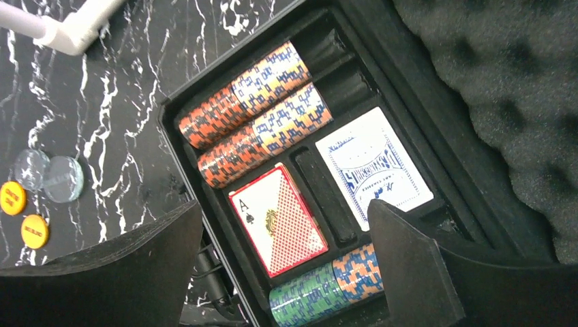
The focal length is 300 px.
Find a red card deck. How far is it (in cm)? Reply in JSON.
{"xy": [270, 206], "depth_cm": 28.4}
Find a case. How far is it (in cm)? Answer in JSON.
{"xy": [474, 208], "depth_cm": 21.4}
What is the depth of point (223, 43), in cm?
33.0
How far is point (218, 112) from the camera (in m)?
0.28
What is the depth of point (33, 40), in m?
0.42
